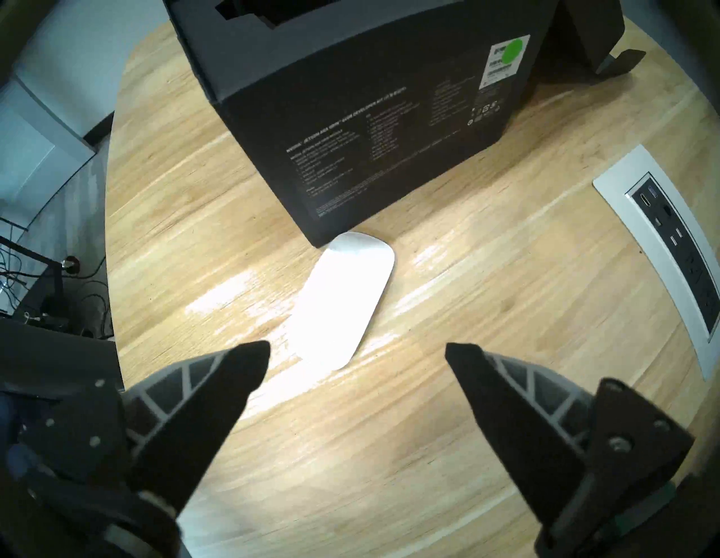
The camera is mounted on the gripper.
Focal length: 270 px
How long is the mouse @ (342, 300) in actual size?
0.111 metres
